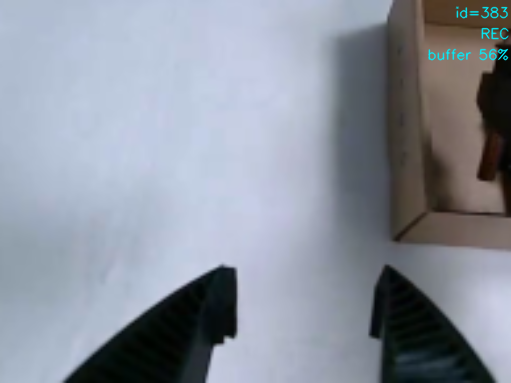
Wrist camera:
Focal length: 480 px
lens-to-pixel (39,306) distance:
0.227 metres
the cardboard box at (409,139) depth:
0.235 metres
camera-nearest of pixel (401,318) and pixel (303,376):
Pixel (401,318)
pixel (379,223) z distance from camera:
0.254 metres
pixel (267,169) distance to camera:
0.258 metres
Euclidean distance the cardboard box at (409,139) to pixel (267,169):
0.073 metres
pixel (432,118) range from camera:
0.273 metres
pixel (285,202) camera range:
0.254 metres
